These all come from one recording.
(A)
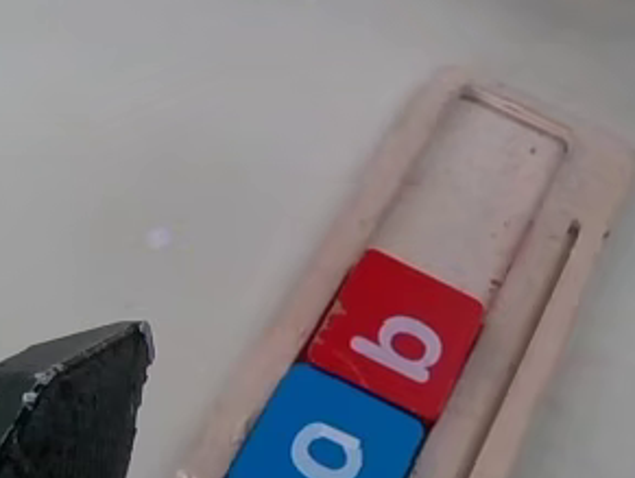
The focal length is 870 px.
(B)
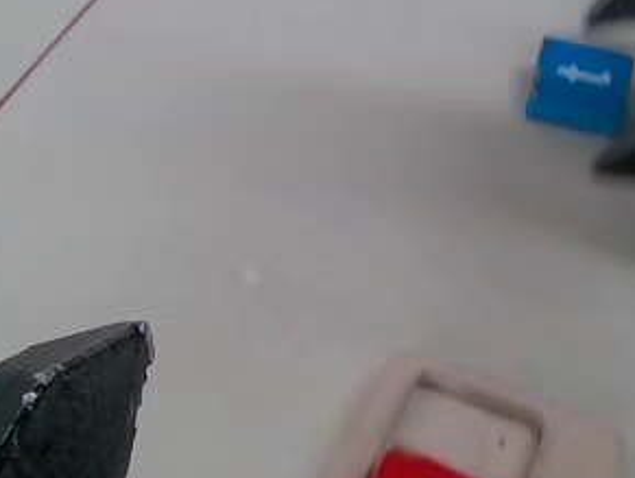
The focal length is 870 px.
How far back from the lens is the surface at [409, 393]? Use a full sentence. Along the camera's viewing axis, the surface at [409, 393] is 20 cm out.
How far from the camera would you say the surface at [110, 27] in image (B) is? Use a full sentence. In camera coordinates, the surface at [110, 27] in image (B) has a depth of 29 cm.
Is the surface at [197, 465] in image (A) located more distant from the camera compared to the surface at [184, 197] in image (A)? No
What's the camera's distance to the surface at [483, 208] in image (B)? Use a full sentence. Seen from the camera, the surface at [483, 208] in image (B) lies at a depth of 24 cm.
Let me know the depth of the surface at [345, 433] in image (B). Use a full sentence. Measured from the camera, the surface at [345, 433] in image (B) is 19 cm away.
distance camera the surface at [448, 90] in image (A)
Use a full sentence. Along the camera's viewing axis, the surface at [448, 90] in image (A) is 23 cm out.
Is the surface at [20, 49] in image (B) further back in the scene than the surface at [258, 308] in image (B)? Yes
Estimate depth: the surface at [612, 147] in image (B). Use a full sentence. The distance between the camera and the surface at [612, 147] in image (B) comes out to 24 cm.
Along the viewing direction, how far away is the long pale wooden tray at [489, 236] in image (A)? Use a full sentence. From the lens, the long pale wooden tray at [489, 236] in image (A) is about 21 cm away.
